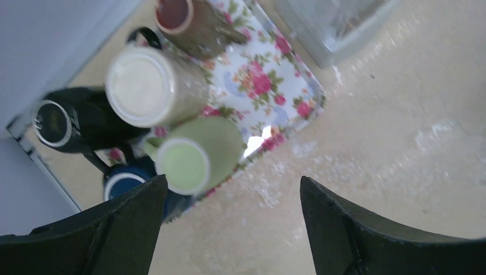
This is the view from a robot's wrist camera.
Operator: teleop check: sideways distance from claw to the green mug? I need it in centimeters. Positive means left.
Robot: 3.9
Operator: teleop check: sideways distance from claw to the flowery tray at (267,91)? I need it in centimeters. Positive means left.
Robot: -3.4
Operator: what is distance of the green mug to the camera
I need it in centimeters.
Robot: 23.2
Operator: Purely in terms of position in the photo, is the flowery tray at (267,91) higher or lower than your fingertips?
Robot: higher
